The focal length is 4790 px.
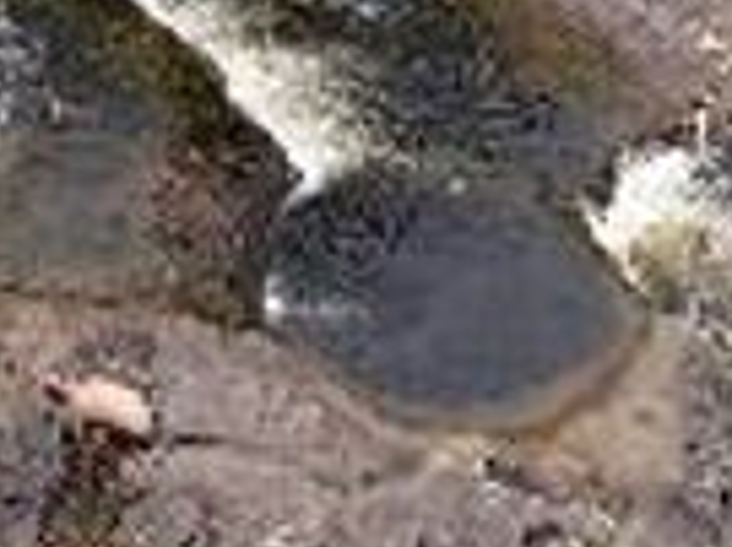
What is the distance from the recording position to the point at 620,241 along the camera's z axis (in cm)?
2873

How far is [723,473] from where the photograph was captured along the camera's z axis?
1048 inches

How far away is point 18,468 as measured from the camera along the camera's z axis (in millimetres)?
24712

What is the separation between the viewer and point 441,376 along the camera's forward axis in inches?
1055

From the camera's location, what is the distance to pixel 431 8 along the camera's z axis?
101 feet

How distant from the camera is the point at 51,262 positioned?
26742 mm

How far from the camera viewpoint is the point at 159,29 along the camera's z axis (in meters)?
29.5
